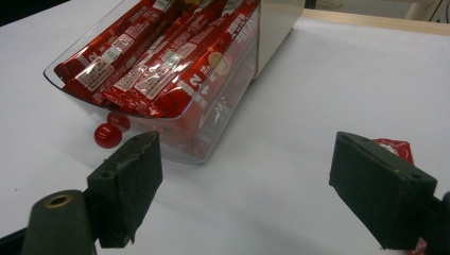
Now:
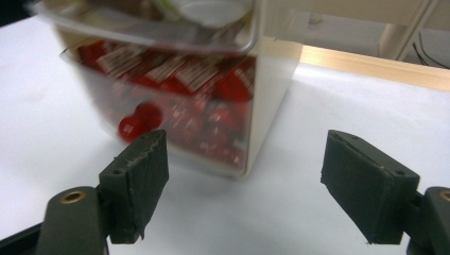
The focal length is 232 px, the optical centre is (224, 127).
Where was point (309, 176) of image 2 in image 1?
[304, 85]
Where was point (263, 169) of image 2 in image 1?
[271, 81]
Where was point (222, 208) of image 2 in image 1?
[240, 101]
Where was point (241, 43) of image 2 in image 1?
out of view
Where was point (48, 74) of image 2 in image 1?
hidden
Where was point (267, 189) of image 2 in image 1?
[273, 91]
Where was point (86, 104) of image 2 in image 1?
hidden
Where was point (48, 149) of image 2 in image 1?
hidden
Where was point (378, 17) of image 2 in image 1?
out of view
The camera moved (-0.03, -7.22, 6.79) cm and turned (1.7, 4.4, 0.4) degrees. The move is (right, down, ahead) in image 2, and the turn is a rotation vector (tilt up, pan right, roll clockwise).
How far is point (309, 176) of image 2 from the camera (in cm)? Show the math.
Same point in image 1: (304, 85)
Lens distortion: small
With the camera's turn undone = (304, 85) rotated by (-1.7, -4.4, -0.4) degrees = (284, 92)
Parallax in y = 92 - 176 = -84 px
Pixels from centre = 92 - 127 = -35 px
Depth = (focal length * move down - pixels from centre * move ahead) / parallax = (232 * (-7.22) - (-35) * 6.79) / (-84) = (-1675.04 - (-237.65)) / (-84) = -1437.39 / (-84) = 17.1 cm
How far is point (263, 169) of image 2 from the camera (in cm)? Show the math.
Same point in image 1: (271, 81)
Lens distortion: small
With the camera's turn undone = (271, 81) rotated by (-1.7, -4.4, -0.4) degrees = (252, 88)
Parallax in y = 88 - 169 = -81 px
Pixels from centre = 88 - 127 = -39 px
Depth = (focal length * move down - pixels from centre * move ahead) / parallax = (232 * (-7.22) - (-39) * 6.79) / (-81) = (-1675.04 - (-264.81)) / (-81) = -1410.23 / (-81) = 17.4 cm
